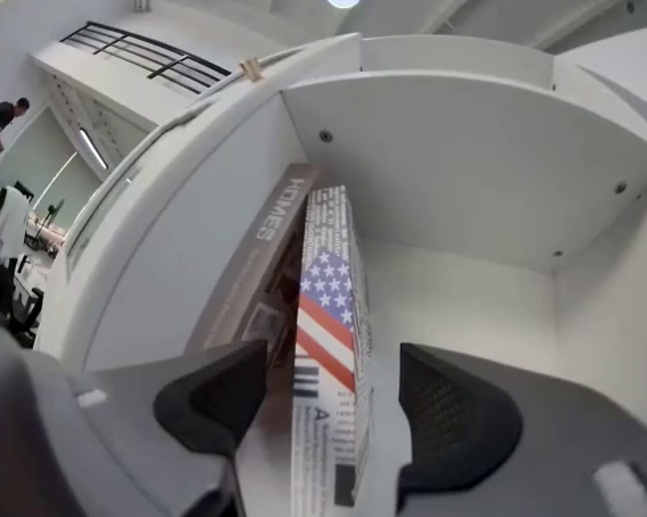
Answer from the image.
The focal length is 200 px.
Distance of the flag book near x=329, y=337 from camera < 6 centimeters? no
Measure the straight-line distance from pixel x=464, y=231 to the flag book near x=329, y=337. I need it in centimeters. 22.9
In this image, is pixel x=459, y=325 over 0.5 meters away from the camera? no
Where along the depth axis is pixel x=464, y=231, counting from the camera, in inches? 9.0
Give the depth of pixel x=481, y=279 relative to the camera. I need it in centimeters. 24.8
